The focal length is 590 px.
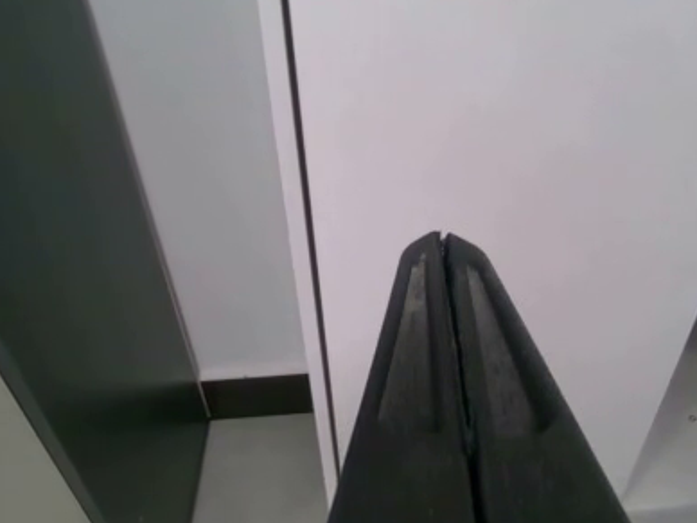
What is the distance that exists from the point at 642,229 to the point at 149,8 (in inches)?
15.84

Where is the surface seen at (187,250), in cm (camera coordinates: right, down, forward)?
(-16.4, -1.1, 62.7)

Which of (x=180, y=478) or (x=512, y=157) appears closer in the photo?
(x=512, y=157)

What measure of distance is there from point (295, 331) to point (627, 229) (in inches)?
17.76

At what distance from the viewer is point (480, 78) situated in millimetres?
257

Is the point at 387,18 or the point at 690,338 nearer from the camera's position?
the point at 387,18

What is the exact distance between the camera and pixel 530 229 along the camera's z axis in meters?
0.309

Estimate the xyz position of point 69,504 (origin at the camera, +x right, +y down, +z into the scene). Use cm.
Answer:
(-20.3, 17.7, 44.4)

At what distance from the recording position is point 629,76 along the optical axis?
26.0 centimetres

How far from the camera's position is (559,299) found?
0.342m

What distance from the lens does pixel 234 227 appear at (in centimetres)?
61.1

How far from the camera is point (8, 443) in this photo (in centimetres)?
39.6

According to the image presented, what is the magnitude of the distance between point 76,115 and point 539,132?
1.110 ft

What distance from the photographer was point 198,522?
0.680 metres

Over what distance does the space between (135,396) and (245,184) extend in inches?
8.52

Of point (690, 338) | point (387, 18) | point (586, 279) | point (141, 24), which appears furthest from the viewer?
point (690, 338)

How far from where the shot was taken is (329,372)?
36.7cm

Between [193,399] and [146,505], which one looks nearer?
[146,505]

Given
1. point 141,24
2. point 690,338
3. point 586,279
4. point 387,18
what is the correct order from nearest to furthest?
1. point 387,18
2. point 586,279
3. point 141,24
4. point 690,338

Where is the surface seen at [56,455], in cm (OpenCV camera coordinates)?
(-19.5, 13.0, 41.0)

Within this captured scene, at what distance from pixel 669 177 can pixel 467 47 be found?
0.131m

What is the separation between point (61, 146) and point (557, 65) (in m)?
0.336

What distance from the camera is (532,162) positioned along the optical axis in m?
0.284
